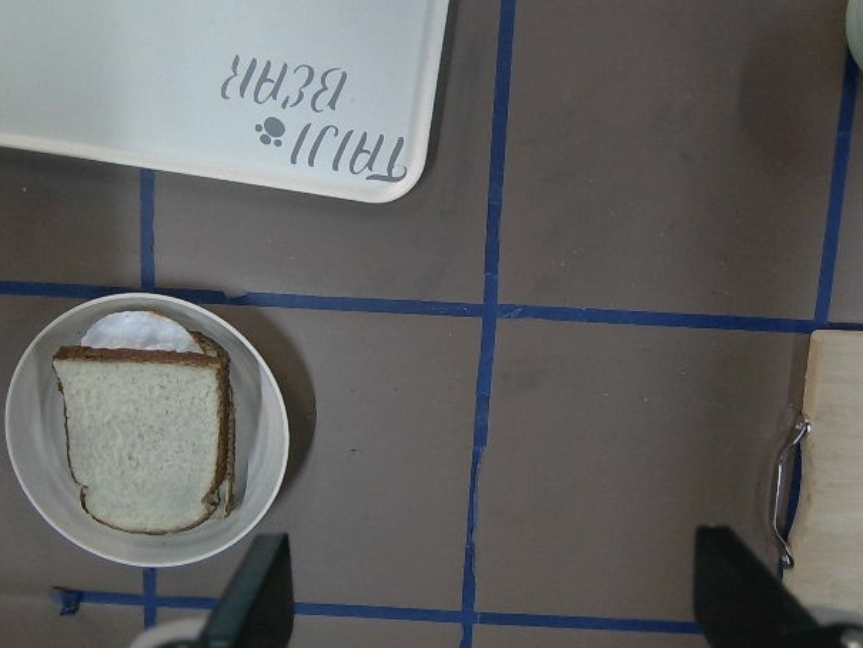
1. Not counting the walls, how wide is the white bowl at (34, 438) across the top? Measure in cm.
19.0
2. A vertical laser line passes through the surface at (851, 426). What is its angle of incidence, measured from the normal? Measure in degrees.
1
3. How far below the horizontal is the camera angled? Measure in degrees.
80
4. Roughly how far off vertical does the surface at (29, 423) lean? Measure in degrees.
40
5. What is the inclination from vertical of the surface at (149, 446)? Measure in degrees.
79
